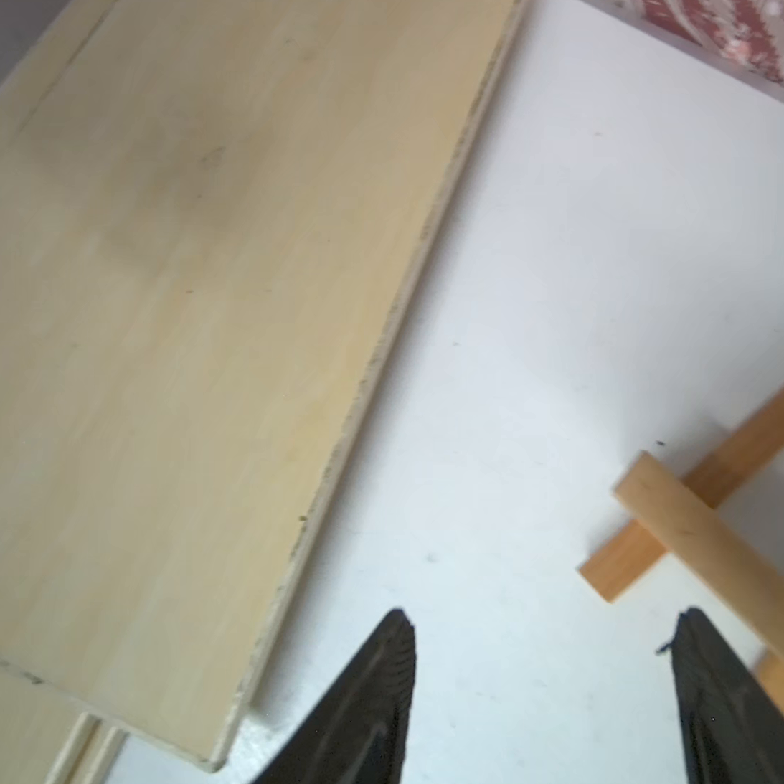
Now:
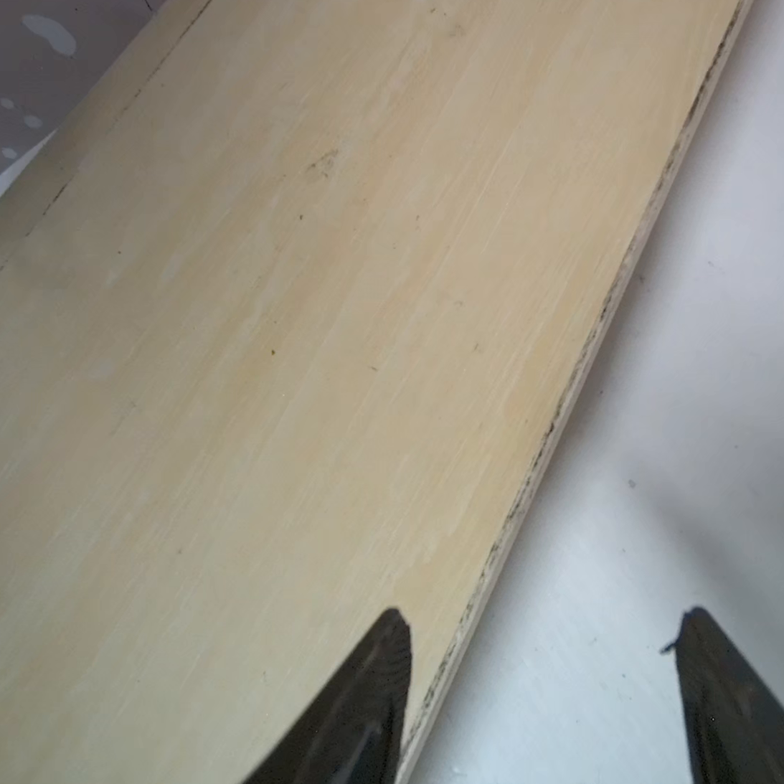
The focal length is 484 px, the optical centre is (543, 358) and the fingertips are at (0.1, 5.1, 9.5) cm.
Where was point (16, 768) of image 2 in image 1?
[11, 610]
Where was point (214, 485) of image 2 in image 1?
[154, 386]
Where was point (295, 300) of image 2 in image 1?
[202, 255]
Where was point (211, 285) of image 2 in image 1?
[130, 251]
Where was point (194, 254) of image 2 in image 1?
[112, 231]
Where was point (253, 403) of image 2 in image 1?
[178, 327]
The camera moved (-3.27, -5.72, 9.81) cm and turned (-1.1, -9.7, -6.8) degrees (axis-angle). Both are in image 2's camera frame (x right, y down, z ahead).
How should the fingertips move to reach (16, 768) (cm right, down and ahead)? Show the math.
Same point in image 1: (11, 610)
Lens distortion: small
Corrected for the turn = (11, 610) rotated by (1.1, 9.7, 6.8) degrees = (148, 512)
Disparity in y = 512 − 768 = -256 px
Pixels from centre = 512 − 358 = 154 px
Depth = (focal length × move down − pixels from centre × move ahead) / disparity = (484 × (-5.72) − 154 × 9.81) / (-256) = (-2768.48 − 1510.74) / (-256) = -4279.22 / (-256) = 16.7 cm
Right of the camera ≈ -18.2 cm
Down from the camera ≈ 13.2 cm
From the fingertips = (right, down, depth) − fingertips = (-18.2, 13.2, 16.7) − (0.1, 5.1, 9.5) = (-18.3, 8.1, 7.2) cm
If I closed now, would that point be between the fingertips? no
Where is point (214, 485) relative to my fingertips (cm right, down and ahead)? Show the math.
Same point in image 1: (154, 386)
Lens distortion: small
Corrected for the turn = (154, 386) rotated by (1.1, 9.7, 6.8) degrees = (274, 337)
Disparity in y = 337 − 485 = -148 px
Pixels from centre = 337 − 358 = -21 px
Depth = (focal length × move down − pixels from centre × move ahead) / disparity = (484 × (-5.72) − (-21) × 9.81) / (-148) = (-2768.48 − (-206.01)) / (-148) = -2562.47 / (-148) = 17.3 cm
Right of the camera ≈ -11.8 cm
Down from the camera ≈ 4.2 cm
From the fingertips = (right, down, depth) − fingertips = (-11.8, 4.2, 17.3) − (0.1, 5.1, 9.5) = (-11.9, -0.9, 7.8) cm
If I closed now, would that point be between the fingertips? no
